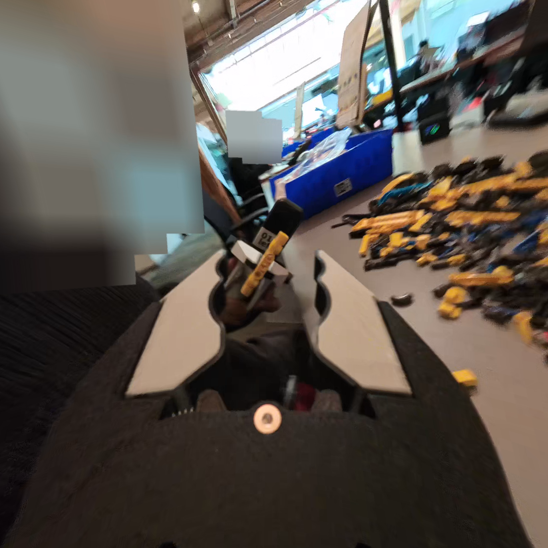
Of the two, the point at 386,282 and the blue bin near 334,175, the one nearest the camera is the point at 386,282.
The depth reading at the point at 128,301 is 0.25 m.
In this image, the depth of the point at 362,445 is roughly 0.05 m.
